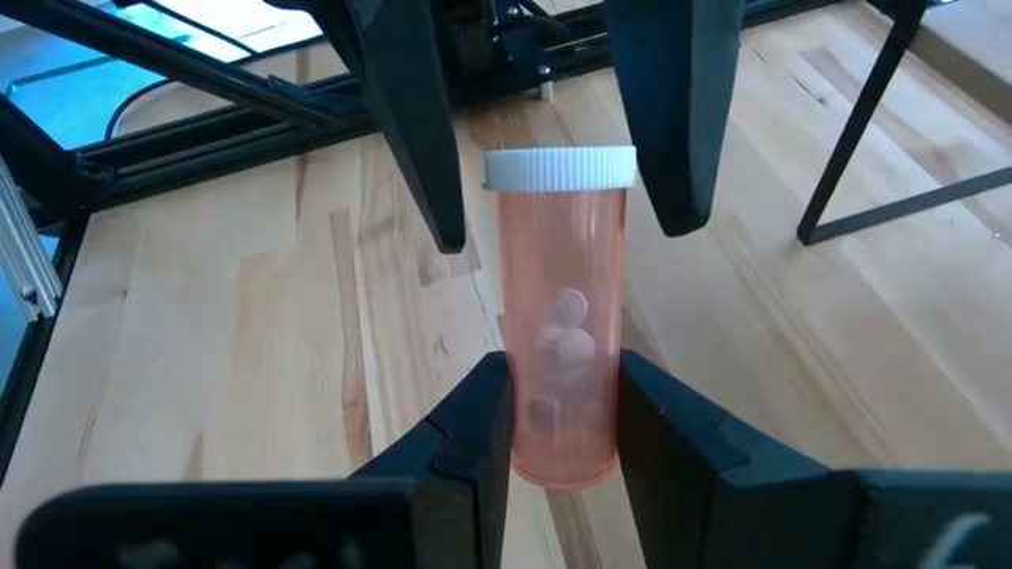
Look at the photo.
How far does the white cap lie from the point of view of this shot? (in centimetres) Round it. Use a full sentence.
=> Relative to the camera, the white cap sits at a depth of 8 cm.
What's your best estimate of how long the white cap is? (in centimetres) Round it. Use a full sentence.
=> Measured end to end, the white cap is approximately 3 cm.
